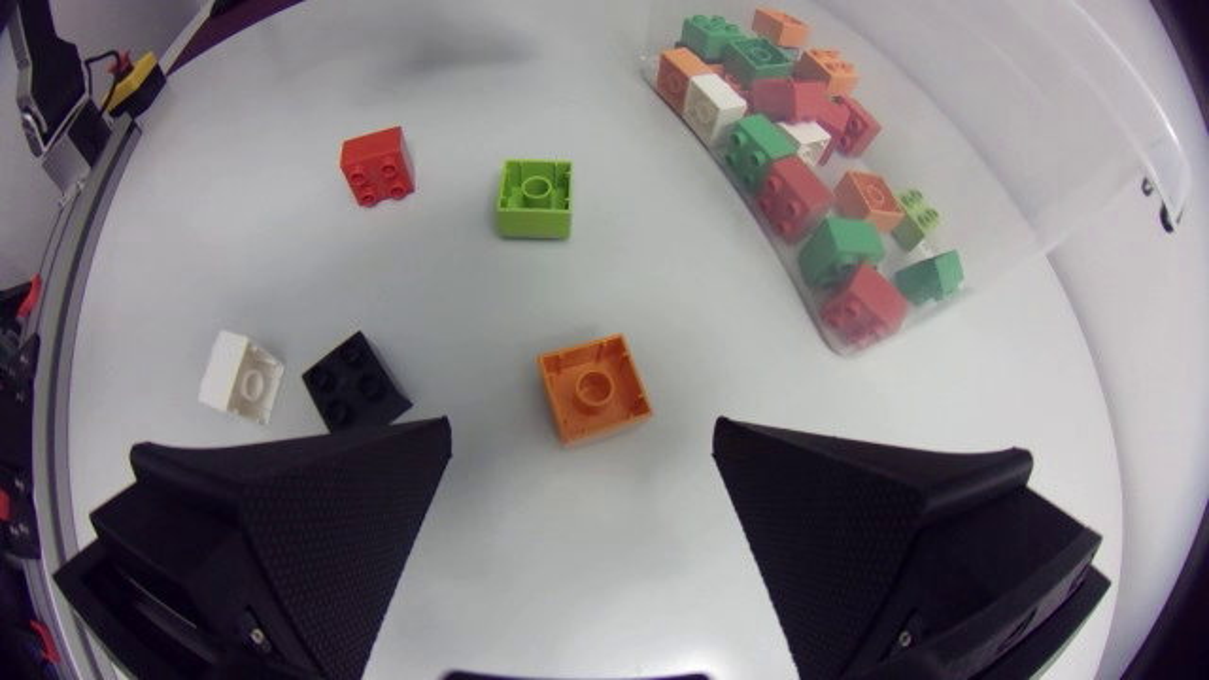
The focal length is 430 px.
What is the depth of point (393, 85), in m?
0.245
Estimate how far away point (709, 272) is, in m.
0.194
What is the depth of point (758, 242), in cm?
20.5
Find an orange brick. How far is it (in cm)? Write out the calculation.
Pixel: (590, 374)
Edge pixels: (550, 401), (637, 375)
Span in pixels = √((637 - 550)² + (401 - 375)²) = 91 px
Actual span ≈ 3.2 cm
Depth = focal length × actual span / span in pixels = 430 × 3.2 / 91 = 15.1 cm
